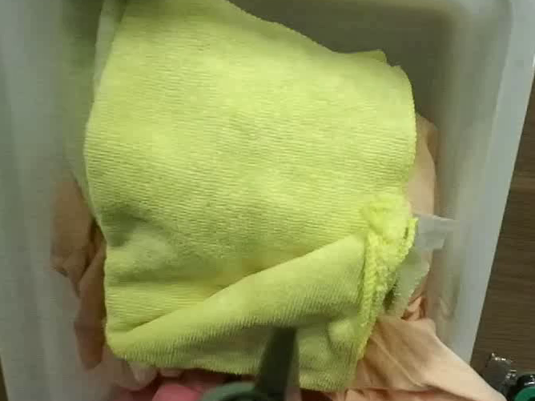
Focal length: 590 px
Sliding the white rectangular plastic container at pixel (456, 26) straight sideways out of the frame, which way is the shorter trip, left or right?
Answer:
Right
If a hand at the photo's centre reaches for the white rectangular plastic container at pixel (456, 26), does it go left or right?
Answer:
Right
